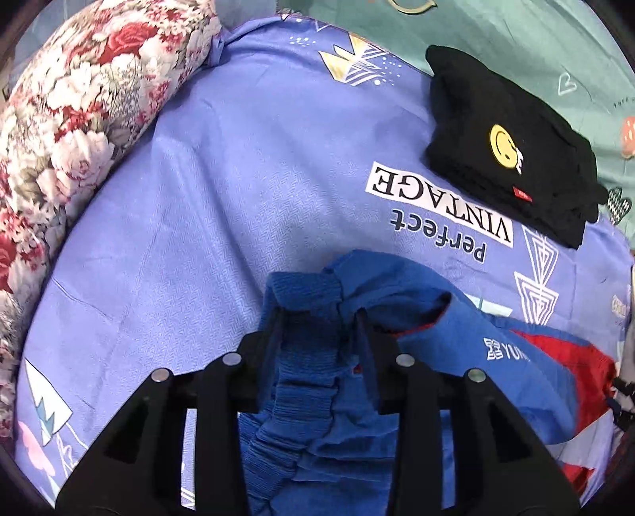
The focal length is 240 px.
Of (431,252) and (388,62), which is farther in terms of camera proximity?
(388,62)

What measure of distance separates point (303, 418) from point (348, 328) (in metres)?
0.063

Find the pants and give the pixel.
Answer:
[516, 357]

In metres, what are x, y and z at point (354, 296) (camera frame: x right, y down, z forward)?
(0.020, 0.022, 0.127)

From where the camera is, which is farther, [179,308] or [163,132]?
[163,132]

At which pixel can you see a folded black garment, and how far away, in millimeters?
[512,146], 159 millimeters

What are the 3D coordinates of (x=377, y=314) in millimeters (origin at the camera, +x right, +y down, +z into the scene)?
(36, 36, 141)

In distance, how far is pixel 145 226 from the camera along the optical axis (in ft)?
0.591

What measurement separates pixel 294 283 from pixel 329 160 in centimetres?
13.5

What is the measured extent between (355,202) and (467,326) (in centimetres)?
13.1

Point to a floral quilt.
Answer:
(71,118)

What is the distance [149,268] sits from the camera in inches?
6.61

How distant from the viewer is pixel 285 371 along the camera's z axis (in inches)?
5.08

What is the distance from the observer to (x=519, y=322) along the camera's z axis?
0.562ft

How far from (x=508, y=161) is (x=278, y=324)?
9.12 inches

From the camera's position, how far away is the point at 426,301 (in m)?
0.140

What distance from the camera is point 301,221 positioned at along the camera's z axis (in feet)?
0.628

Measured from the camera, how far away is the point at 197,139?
21.4 cm

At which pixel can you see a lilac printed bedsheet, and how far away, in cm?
(222, 206), 19.0 cm

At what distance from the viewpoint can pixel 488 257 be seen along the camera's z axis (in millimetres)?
194
